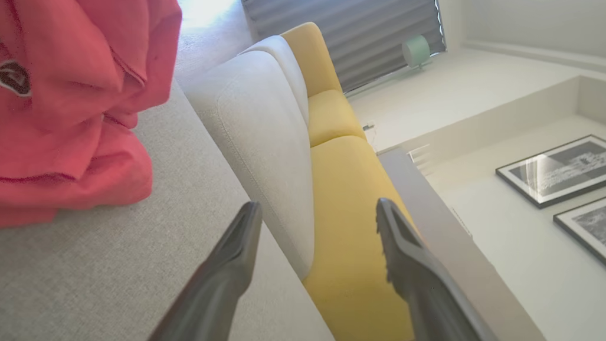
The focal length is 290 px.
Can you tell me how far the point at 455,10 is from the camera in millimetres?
3406

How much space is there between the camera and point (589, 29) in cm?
193.2

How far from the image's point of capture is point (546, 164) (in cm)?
160.6

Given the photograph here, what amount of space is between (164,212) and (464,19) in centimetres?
424.8

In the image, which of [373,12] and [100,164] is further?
[373,12]

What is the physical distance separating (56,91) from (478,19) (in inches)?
161.07

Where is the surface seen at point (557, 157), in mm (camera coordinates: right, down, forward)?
(1528, -83, 1626)

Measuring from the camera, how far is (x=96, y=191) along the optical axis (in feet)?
0.543

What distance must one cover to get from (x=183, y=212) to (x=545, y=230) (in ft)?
5.427

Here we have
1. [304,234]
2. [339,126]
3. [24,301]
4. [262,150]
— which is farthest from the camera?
[339,126]

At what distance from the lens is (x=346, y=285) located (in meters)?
0.793

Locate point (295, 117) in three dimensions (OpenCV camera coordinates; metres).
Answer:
(-0.033, -0.240, 1.318)

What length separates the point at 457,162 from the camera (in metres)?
2.034

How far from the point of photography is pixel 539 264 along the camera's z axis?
1171mm

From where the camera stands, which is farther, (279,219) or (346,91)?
(346,91)

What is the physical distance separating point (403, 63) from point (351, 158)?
9.145 feet

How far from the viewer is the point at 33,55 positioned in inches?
4.50

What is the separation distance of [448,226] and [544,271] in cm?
44.3

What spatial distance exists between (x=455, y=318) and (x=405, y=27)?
404.3 centimetres

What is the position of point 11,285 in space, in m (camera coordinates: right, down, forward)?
(-0.149, 0.059, 0.143)

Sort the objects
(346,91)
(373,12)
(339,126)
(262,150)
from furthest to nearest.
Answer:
(346,91) > (373,12) > (339,126) > (262,150)

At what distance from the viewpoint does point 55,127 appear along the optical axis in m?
0.144

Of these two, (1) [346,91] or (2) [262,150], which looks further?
(1) [346,91]
